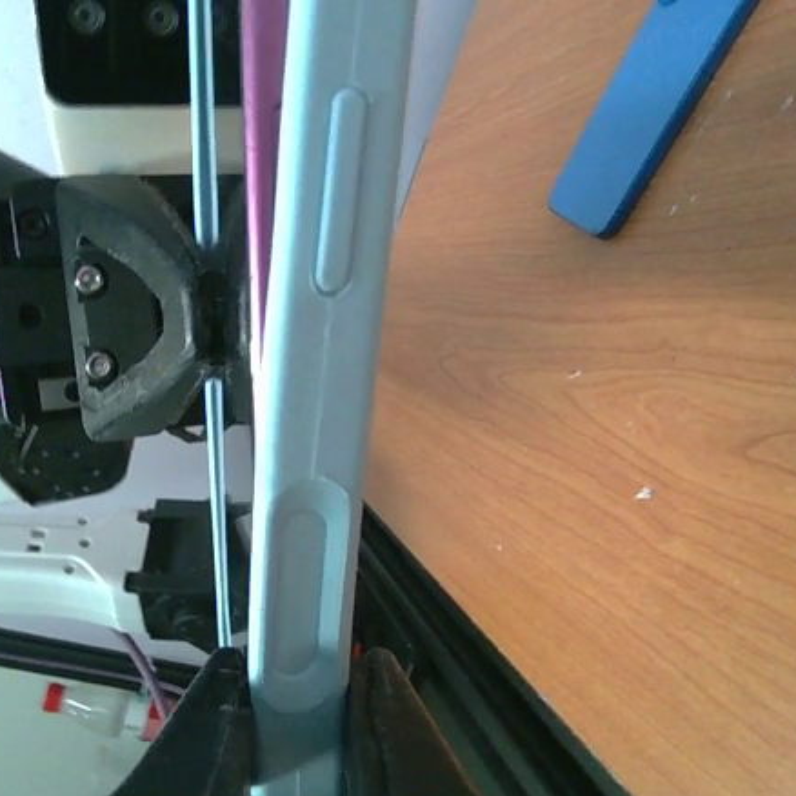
what is distance of the pale blue phone case at (322,402) to the camera
A. 69 millimeters B. 37 millimeters
Answer: A
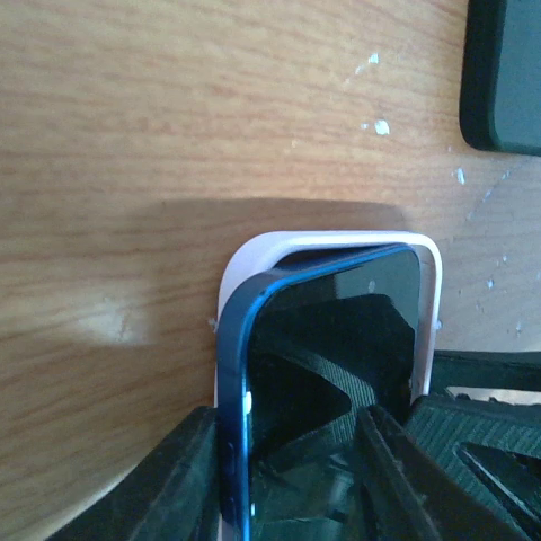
what is distance of the black phone case at (522,69) to the camera
A. 266 millimeters B. 149 millimeters C. 84 millimeters D. 47 millimeters
Answer: B
